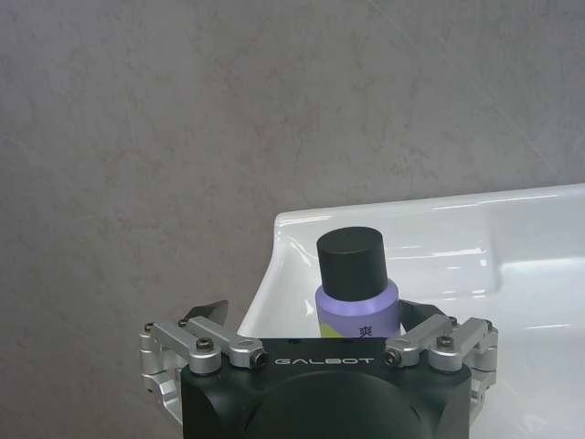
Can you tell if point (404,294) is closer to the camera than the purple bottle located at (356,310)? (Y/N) N
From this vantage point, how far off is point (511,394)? Maybe 25.2 centimetres.
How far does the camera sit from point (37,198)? Close to 45.6 centimetres.
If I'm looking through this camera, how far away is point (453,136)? Around 34.8 centimetres.
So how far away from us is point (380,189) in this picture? About 37.9 centimetres.
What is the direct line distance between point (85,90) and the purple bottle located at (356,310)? approx 39.0 centimetres
